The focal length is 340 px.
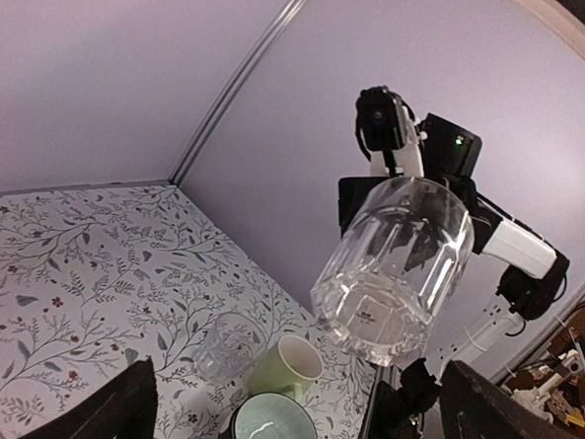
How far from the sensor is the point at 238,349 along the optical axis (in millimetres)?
530

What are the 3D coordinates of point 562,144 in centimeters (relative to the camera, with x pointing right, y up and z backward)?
(62.2, 17.0, -58.8)

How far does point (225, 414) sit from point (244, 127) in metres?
0.668

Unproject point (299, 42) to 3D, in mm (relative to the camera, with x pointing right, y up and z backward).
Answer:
(16, 443, -766)

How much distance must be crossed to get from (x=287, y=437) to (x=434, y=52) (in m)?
0.800

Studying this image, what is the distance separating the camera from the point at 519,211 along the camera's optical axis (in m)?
0.645

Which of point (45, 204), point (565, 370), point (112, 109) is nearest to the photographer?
point (45, 204)

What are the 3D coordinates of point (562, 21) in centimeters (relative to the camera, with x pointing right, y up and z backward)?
(161.9, 118.3, -131.0)

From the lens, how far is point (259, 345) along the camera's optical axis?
574 millimetres

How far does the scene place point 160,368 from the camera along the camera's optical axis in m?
0.403

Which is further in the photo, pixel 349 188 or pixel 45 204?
pixel 45 204

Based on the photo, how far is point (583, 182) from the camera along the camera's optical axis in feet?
1.897

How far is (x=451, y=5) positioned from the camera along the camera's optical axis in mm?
629

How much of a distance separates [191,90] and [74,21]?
1.200 ft

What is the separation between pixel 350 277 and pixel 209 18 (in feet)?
2.101

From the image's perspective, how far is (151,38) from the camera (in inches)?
20.02

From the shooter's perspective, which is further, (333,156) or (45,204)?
(333,156)

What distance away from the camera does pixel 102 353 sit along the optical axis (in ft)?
1.182

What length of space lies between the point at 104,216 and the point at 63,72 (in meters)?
0.277

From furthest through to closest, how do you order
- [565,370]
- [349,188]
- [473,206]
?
[565,370] > [473,206] > [349,188]

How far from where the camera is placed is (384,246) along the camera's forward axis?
16.2 cm

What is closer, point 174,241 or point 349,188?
point 349,188

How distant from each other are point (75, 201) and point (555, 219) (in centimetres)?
102.1
